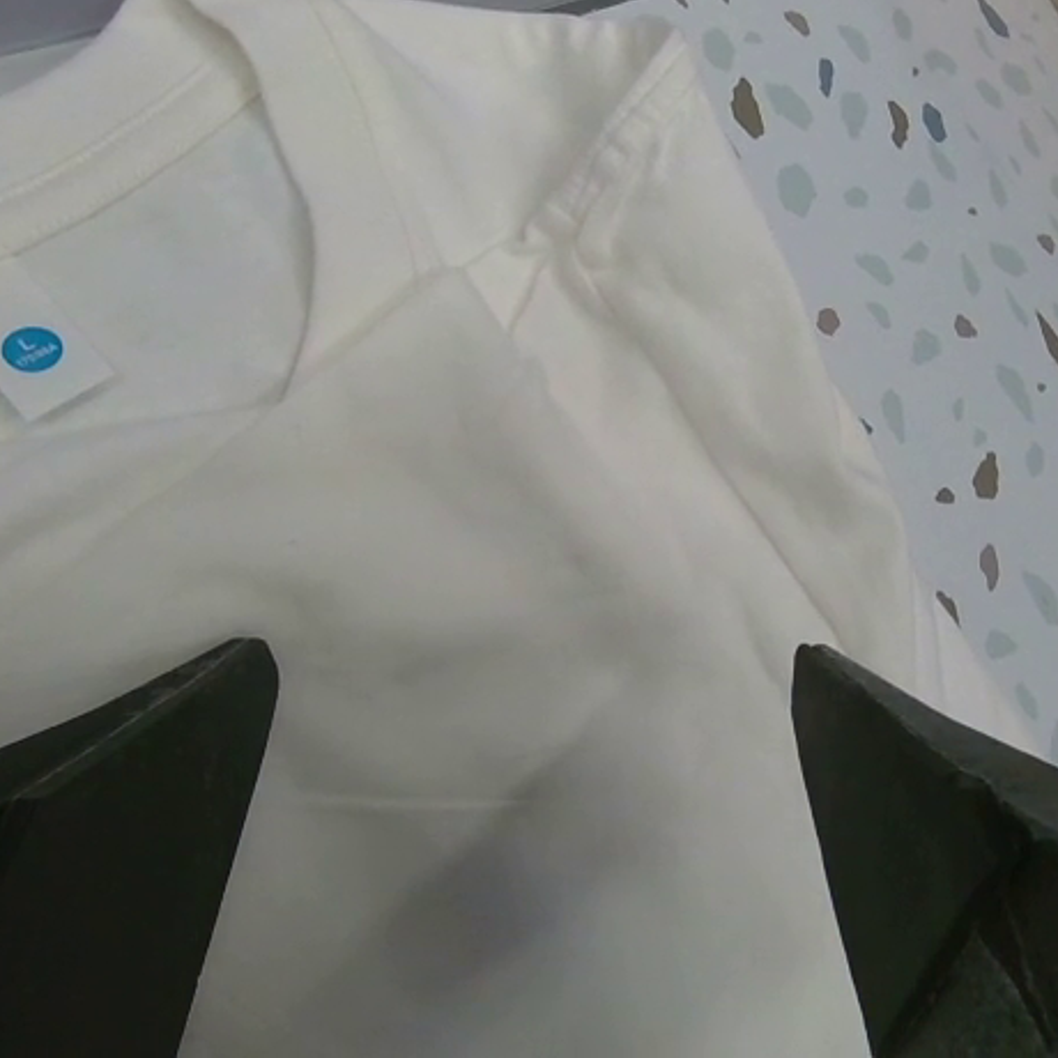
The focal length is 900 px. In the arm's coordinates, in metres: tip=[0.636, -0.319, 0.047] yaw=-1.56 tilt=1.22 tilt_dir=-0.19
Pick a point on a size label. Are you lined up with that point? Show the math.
Size label: at (3, 320)
Where the gripper would land if lowered straight down: (471, 680)
Error right in the picture ≈ -0.085 m
Error up in the picture ≈ 0.054 m
Picture right, in the arm's axes = (cos(yaw), sin(yaw)) = (cos(-1.56), sin(-1.56)) = (0.011, -1.000)
Picture up, in the arm's axes = (-sin(yaw), cos(yaw)) = (1.000, 0.011)
Move = error right × picture right + error up × picture up = -0.085 × (0.011, -1.000) + 0.054 × (1.000, 0.011) = (0.053, 0.086) m
Target = tip + move = (0.636, -0.319) + (0.053, 0.086) = (0.689, -0.233) m
Distance to move = √(0.053² + 0.086²) = 0.101 m
Lined up (within 0.02 m)? 0.101 ≥ 0.02, so no
